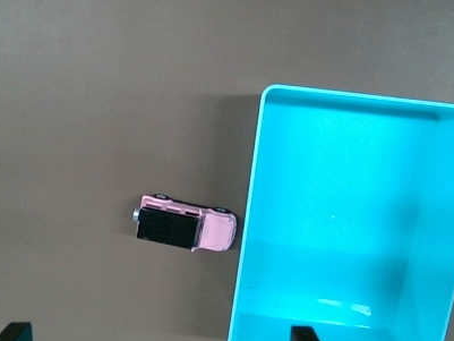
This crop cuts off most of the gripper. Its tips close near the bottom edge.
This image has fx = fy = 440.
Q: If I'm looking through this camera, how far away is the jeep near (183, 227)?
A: Roughly 51.1 cm from the viewpoint.
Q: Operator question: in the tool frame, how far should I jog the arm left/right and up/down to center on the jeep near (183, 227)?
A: Move 0.2 cm to the right and 4.2 cm down.
